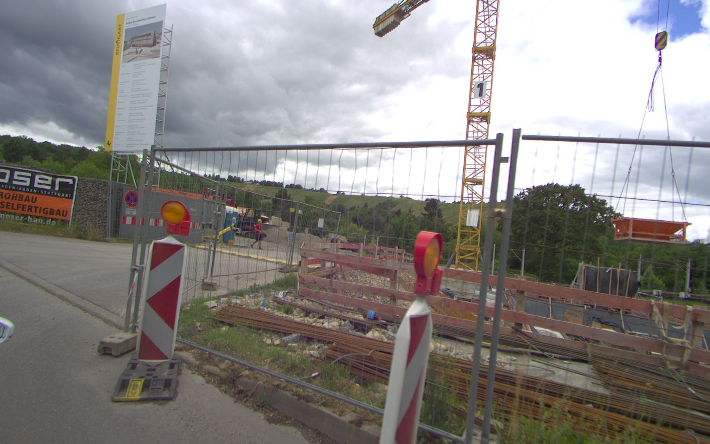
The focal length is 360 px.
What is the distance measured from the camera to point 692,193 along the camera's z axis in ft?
5.75

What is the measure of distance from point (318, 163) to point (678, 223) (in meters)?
22.4

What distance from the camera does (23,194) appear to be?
470 inches

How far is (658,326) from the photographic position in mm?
4585

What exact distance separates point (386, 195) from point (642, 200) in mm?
1405

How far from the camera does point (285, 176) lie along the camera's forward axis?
2908 millimetres

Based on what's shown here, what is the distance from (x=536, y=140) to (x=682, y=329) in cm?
449

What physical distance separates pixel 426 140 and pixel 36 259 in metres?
8.75

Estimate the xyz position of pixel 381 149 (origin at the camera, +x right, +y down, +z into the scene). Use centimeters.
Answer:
(16, -51, 232)

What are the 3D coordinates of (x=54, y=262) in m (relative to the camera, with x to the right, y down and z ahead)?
(-6.22, 0.60, 7.53)

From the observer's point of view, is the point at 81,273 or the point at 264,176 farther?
the point at 81,273

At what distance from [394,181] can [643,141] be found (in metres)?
1.35

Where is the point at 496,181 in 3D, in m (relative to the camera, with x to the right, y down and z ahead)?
(0.82, -0.28, 2.15)

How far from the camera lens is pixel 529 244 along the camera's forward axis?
207 cm

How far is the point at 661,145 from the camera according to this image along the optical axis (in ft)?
6.00

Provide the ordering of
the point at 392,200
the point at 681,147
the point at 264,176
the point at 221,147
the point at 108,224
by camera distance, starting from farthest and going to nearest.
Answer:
1. the point at 108,224
2. the point at 221,147
3. the point at 264,176
4. the point at 392,200
5. the point at 681,147

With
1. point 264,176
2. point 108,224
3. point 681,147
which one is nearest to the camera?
point 681,147

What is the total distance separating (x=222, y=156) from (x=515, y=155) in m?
2.37

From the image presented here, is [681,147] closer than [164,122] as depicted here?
Yes

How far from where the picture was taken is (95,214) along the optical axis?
12217 mm

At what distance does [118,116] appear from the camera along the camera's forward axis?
14.9 meters

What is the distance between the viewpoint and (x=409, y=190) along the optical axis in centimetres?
239

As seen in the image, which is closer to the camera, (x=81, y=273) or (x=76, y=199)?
(x=81, y=273)
